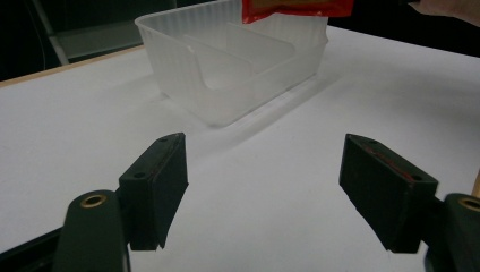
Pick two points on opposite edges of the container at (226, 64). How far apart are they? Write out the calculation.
True size ≈ 23.4 cm
Edge pixels: (155, 76), (326, 42)
Size in the image = √((326 - 155)² + (76 - 42)²) = 174 px
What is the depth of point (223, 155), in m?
0.244
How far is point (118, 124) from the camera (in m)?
0.281
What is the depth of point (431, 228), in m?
0.067
